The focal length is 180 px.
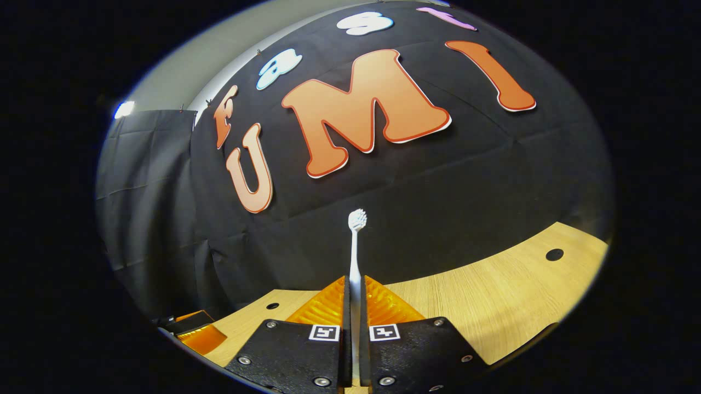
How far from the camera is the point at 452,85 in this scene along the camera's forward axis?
0.822 ft

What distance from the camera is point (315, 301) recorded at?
9.6cm

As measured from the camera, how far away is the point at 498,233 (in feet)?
1.016

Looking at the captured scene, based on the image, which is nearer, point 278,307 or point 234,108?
point 278,307

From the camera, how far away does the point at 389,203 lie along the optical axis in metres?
0.386

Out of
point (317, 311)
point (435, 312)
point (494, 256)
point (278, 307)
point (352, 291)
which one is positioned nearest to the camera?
point (317, 311)

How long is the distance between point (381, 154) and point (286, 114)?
308 millimetres

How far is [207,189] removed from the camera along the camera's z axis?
618 mm

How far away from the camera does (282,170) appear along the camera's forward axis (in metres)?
0.466

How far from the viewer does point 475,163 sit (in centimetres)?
29.4

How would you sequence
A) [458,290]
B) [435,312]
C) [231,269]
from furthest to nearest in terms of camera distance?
1. [231,269]
2. [458,290]
3. [435,312]

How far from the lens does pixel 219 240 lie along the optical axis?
2.030 ft

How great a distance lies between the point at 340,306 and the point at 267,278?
0.723 metres

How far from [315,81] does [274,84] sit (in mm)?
191

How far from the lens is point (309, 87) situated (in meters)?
0.369

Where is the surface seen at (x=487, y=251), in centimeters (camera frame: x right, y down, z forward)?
(34.2, 14.2, 33.2)

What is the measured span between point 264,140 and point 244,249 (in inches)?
20.35

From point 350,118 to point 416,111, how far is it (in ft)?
0.484

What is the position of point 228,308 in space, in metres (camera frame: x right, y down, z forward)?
(-0.655, 0.633, 0.568)

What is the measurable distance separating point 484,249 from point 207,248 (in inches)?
42.46

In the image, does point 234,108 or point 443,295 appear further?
point 234,108

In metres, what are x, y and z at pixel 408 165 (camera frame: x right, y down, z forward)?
(0.116, -0.087, 0.347)

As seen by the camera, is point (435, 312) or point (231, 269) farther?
point (231, 269)
